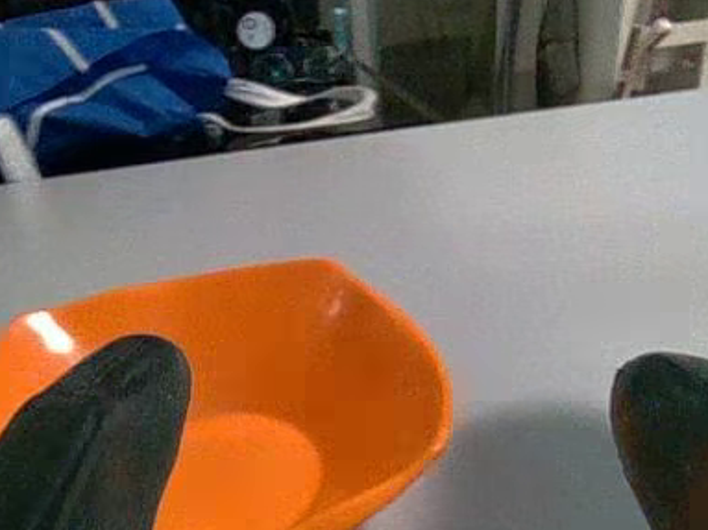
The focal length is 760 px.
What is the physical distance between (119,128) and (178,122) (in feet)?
0.197

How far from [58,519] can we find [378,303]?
0.279 meters

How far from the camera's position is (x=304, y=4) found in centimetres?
119.7

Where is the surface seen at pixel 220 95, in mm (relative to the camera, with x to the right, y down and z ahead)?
(-140, -179, 810)

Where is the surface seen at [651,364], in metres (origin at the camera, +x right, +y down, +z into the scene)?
(0.038, 0.013, 0.095)

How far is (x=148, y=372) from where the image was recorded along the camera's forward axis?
9.0 cm

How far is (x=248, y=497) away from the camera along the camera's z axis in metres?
0.304

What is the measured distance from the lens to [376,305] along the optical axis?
1.116ft

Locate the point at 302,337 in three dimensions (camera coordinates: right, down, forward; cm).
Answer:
(-2.4, 3.5, 36.1)

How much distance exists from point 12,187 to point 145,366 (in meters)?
0.662

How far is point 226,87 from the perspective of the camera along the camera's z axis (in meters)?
0.814

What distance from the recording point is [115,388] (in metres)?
0.081

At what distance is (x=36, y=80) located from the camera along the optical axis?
69.5cm

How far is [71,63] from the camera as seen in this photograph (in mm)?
707

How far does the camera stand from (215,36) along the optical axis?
100.4 cm

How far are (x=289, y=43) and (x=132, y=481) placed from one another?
3.262 feet
